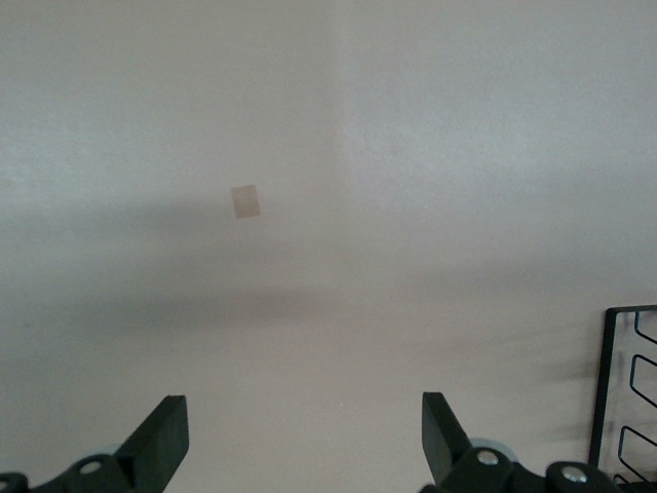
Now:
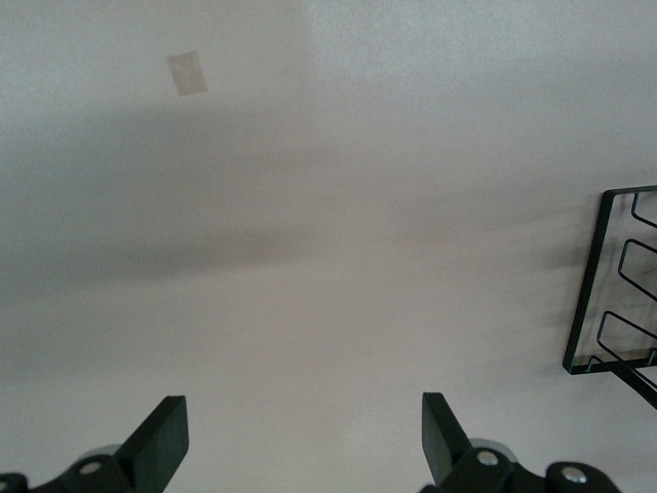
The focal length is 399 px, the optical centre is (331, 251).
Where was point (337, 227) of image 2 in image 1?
[363, 333]
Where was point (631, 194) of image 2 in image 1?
[633, 312]
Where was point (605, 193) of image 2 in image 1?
[607, 311]
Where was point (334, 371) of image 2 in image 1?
[353, 476]
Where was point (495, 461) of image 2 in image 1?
on the gripper
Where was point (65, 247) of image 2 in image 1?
[117, 341]
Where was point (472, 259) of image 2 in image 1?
[488, 368]
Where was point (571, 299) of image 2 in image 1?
[586, 411]
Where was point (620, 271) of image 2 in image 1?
[632, 386]
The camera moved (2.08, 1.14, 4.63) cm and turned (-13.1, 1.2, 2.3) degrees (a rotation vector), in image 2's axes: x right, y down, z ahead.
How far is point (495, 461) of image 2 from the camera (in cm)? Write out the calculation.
Match in image 1: it moves with the camera, so can't triangulate
Estimated depth ≈ 10.1 cm
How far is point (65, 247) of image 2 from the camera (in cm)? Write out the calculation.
Match in image 1: (117, 341)
Lens distortion: small
Without the rotation = (117, 341) rotated by (13.1, -1.2, -2.3) degrees = (114, 257)
Shift in x = 114 - 65 = 49 px
Pixels from centre = 114 - 331 = -217 px
Depth = (focal length · move right - pixels from centre · move ahead) / shift = (399 · 2.08 - (-217) · 4.63) / 49 = (829.92 - (-1004.71)) / 49 = 1834.63 / 49 = 37.4 cm
